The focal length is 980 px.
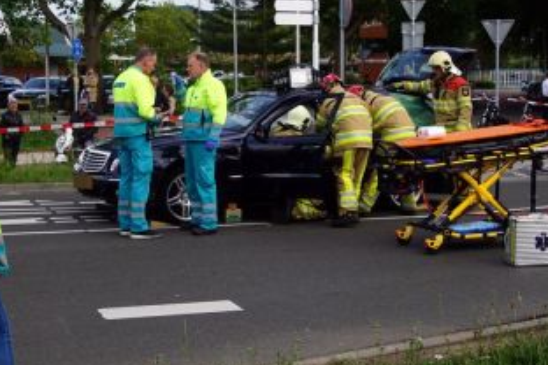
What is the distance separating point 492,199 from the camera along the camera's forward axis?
32.2 ft

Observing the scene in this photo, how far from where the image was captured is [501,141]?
30.7 feet

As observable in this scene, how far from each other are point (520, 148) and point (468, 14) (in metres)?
43.9

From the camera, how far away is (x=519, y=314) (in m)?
7.13

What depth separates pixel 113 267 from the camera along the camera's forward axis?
891 centimetres

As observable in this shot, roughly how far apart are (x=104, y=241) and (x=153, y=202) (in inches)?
43.8

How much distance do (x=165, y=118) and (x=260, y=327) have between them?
11.3 meters

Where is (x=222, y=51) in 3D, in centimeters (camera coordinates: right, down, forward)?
(-361, -911, 6770)

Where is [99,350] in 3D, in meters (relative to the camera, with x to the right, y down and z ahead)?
(-1.11, 1.07, 6.26)

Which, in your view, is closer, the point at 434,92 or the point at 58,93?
the point at 434,92

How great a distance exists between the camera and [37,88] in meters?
49.4

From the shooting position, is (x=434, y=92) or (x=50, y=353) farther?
(x=434, y=92)

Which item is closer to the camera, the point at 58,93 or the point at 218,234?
the point at 218,234

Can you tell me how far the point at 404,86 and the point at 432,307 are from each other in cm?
742

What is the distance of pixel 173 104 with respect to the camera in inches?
771

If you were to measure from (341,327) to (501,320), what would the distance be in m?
1.12

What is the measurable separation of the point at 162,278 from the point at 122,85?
8.43 ft

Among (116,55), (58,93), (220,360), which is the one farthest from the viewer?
(116,55)

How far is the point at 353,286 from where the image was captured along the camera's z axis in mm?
8156

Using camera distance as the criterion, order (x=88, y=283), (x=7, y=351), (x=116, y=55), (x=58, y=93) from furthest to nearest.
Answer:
(x=116, y=55) → (x=58, y=93) → (x=88, y=283) → (x=7, y=351)

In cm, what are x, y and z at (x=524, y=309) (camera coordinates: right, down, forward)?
(184, 94, 732)

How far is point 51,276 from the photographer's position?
8545 millimetres

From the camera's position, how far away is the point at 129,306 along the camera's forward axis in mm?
7431
